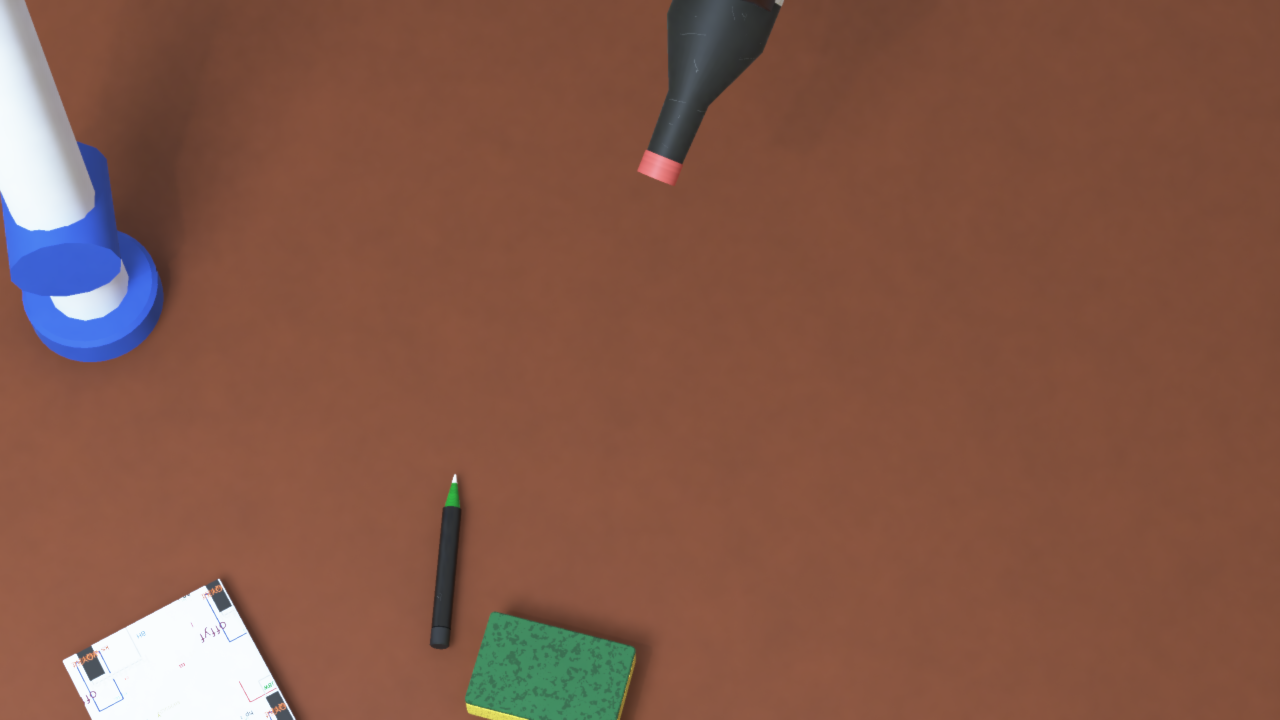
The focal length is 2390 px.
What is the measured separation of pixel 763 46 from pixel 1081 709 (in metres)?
0.560

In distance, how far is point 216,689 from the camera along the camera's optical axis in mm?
1818

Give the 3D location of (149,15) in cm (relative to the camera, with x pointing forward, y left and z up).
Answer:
(209.1, 42.9, 30.1)

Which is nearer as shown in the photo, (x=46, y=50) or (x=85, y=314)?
(x=85, y=314)

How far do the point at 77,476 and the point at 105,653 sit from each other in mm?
157

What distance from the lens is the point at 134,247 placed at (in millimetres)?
1955

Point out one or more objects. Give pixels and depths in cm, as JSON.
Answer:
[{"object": "marker", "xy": [446, 570], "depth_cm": 185.9}]

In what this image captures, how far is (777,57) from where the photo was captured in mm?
2076

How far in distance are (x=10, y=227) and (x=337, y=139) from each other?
32.9cm

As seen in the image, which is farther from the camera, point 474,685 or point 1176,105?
point 1176,105

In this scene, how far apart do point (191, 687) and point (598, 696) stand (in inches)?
12.22

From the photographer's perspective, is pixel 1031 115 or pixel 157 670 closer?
pixel 157 670

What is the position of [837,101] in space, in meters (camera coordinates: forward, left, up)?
(2.058, -0.170, 0.222)

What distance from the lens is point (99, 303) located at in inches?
75.12

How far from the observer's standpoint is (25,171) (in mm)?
1709

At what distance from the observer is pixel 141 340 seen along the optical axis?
6.398 feet

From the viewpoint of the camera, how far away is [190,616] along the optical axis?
184.3cm

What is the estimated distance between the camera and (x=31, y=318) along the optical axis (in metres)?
1.929
